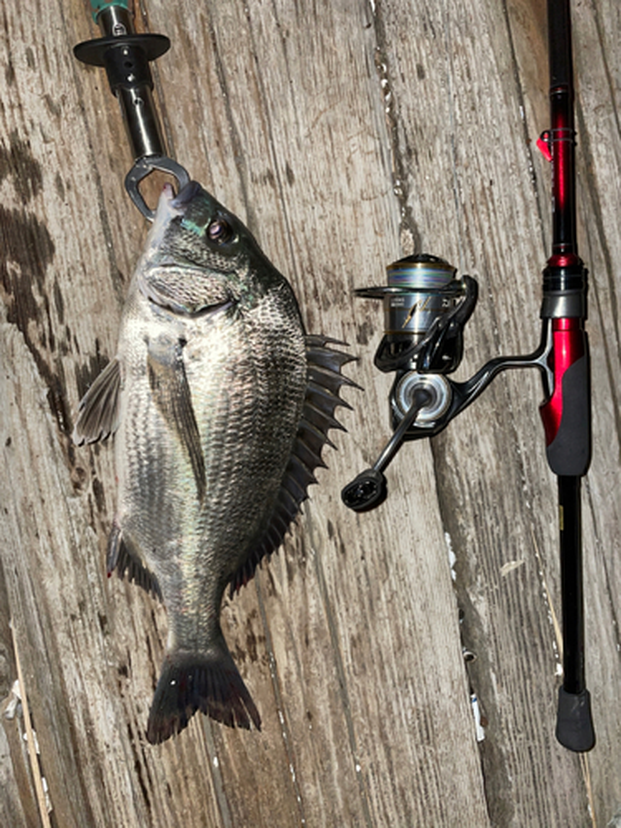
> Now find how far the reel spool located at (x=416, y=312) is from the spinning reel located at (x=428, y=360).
0.033 meters
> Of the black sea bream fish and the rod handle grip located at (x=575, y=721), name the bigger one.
the black sea bream fish
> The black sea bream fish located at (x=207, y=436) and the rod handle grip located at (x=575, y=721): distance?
0.328 meters
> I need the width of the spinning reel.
0.115 meters
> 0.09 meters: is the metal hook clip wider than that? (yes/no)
no
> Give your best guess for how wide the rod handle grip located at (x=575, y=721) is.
0.024 meters
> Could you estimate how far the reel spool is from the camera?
0.656 meters
